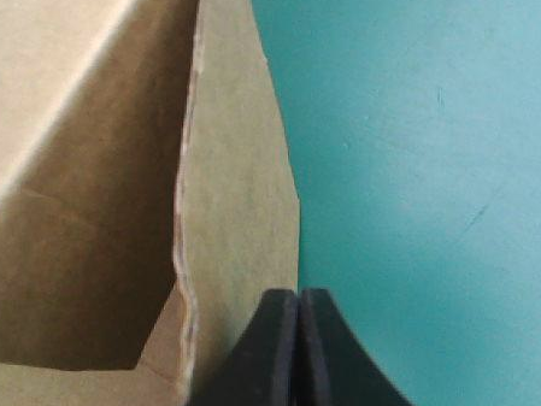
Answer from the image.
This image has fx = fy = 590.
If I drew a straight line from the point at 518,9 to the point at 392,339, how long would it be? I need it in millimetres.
My estimate is 156 mm.
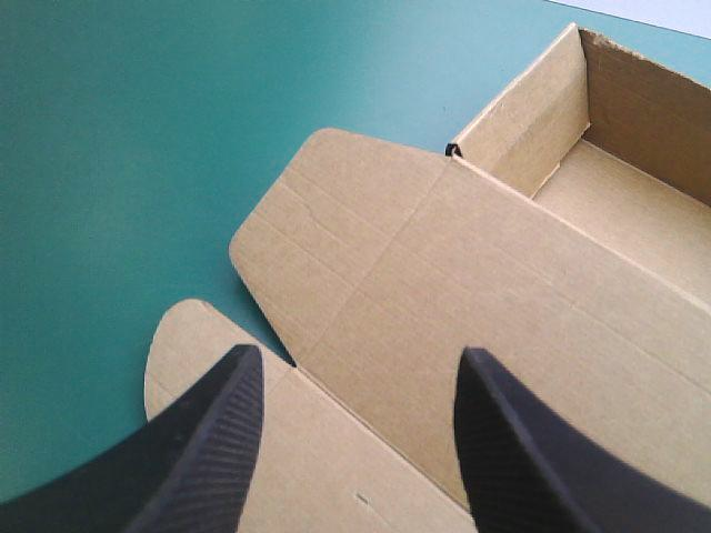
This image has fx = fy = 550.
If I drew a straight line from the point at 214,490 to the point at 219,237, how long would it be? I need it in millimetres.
My estimate is 369 mm.
